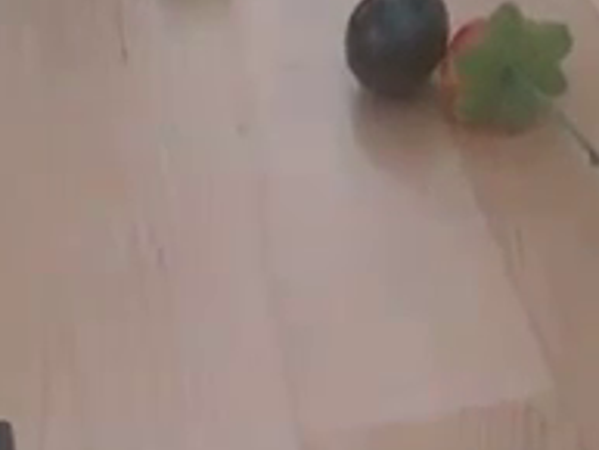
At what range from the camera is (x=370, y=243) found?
0.212 metres

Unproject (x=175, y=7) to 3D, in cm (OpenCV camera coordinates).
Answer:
(-3.5, -6.0, 29.0)

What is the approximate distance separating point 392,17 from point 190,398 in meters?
0.103

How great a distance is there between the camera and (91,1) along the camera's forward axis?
0.298 metres

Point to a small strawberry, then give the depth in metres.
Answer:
(507, 69), 0.228 metres

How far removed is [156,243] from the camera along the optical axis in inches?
8.58

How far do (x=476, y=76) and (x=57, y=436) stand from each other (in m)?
0.119

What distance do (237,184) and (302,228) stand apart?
2.2 cm

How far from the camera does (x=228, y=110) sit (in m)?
0.252

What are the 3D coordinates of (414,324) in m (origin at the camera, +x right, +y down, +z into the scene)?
(0.022, 0.019, 0.194)

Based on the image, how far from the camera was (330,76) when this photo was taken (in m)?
0.259

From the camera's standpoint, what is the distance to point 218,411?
18.2 cm

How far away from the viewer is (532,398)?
0.588 ft

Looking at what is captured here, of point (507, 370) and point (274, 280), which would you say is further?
point (274, 280)

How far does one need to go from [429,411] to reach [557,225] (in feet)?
0.181

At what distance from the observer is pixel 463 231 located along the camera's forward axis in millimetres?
213

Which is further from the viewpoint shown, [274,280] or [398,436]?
[274,280]
